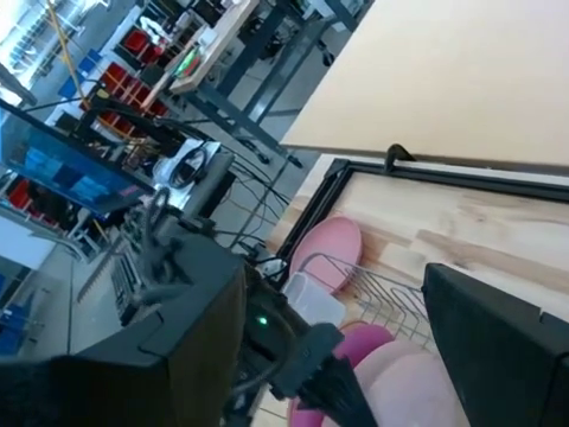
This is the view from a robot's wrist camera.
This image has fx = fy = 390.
Where along the depth axis is the point at <55, 159>, counting from the camera?
1.11 meters
distance from camera to the point at <535, 295>?
0.49 meters
What's the range from the camera to the point at <446, 84>?
0.90 meters
Which is farther from the spot the photo was taken from, the point at <350, 93> or the point at <236, 110>?
The point at <236, 110>
